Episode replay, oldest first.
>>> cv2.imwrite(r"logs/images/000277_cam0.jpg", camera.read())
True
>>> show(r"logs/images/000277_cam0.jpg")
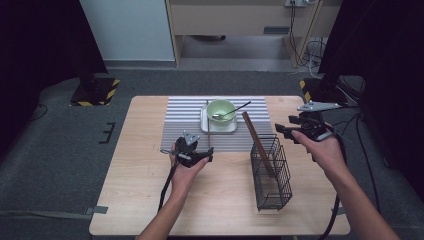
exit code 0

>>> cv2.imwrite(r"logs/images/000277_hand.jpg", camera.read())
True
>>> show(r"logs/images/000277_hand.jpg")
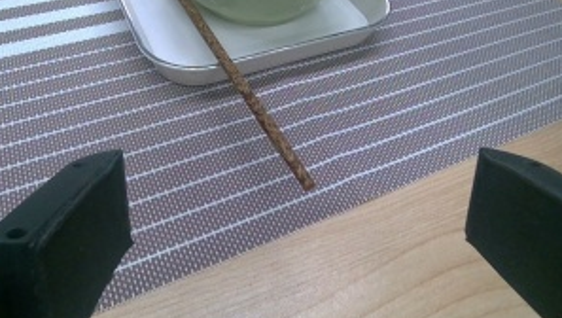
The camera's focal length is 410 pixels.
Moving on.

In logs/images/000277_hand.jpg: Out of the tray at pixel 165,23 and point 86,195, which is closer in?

point 86,195

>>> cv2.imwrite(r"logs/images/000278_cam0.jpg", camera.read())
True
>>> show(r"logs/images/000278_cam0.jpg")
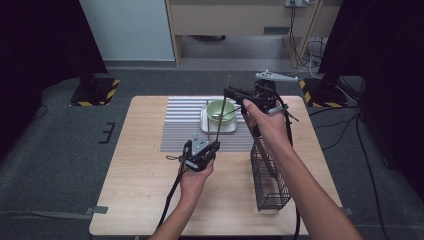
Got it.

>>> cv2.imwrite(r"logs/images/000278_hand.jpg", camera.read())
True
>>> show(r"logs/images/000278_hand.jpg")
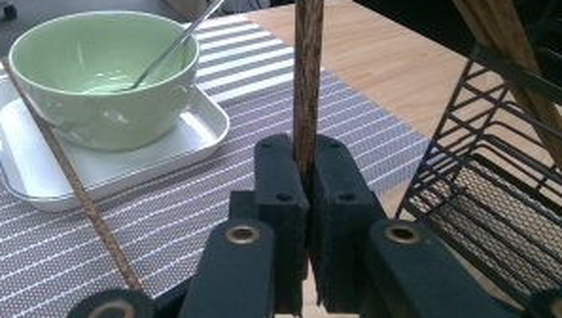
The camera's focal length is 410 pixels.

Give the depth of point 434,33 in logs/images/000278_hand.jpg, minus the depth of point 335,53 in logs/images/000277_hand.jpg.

99 centimetres

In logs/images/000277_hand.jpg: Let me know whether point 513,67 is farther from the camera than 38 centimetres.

no

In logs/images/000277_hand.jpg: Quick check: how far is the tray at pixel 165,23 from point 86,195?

19 centimetres

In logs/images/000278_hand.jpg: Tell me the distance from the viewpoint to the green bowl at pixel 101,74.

31 centimetres

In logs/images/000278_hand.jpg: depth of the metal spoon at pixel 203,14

29 centimetres

